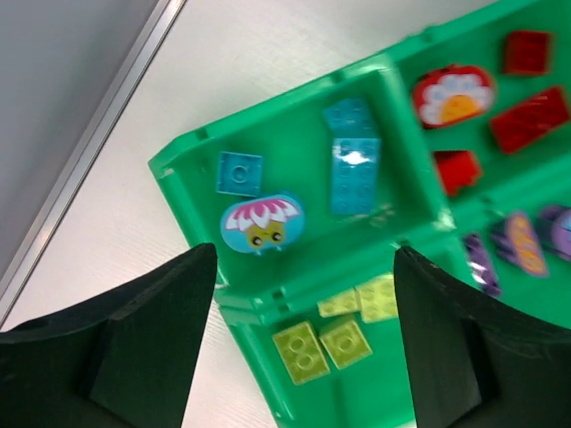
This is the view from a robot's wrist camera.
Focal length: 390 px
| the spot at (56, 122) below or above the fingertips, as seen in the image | above |
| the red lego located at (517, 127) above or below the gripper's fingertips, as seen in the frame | above |
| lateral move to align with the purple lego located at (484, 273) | right 14.2 cm |
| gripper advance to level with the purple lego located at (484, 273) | 8.1 cm |
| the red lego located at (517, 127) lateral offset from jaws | right 16.2 cm |
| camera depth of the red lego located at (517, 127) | 30.4 cm |
